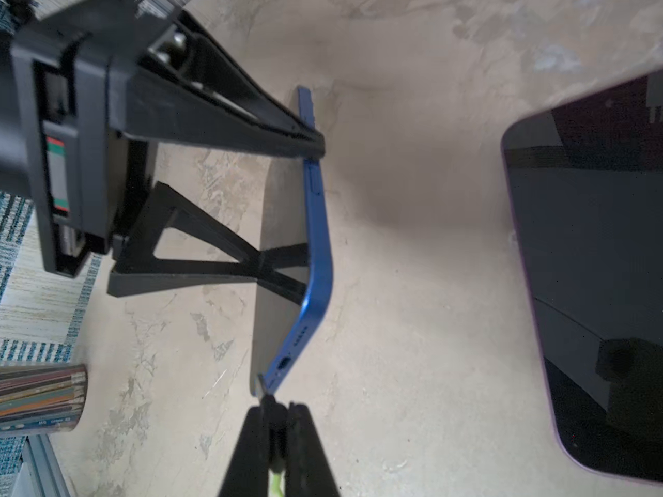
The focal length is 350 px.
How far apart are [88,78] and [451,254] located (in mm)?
189

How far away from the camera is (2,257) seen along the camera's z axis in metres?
0.479

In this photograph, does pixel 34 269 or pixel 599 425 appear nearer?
pixel 599 425

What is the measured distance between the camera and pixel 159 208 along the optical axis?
7.20 inches

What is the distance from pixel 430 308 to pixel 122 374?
0.383 m

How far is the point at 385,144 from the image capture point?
0.833ft

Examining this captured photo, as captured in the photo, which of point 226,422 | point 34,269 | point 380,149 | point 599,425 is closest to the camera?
point 599,425

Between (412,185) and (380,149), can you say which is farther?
(380,149)

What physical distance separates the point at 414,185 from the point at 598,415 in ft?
0.442

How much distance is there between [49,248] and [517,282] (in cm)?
21.9

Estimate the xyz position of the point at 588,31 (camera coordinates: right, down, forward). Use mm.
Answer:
(130, -105, 198)

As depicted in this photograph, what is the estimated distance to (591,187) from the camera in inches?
6.94

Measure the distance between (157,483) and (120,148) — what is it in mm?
320

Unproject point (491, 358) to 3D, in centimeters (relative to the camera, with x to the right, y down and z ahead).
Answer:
(7.6, 5.0, 18.9)

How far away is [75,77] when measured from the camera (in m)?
0.093

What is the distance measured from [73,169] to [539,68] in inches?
9.27

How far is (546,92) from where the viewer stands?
20.3cm

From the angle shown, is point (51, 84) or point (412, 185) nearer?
point (51, 84)

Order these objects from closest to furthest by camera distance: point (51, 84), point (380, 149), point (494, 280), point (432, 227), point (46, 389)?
point (51, 84) < point (494, 280) < point (432, 227) < point (380, 149) < point (46, 389)

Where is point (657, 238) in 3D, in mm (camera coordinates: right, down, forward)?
(127, -4, 161)

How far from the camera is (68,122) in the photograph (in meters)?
0.103

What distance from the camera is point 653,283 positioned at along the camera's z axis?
0.522 ft

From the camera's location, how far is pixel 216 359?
305mm
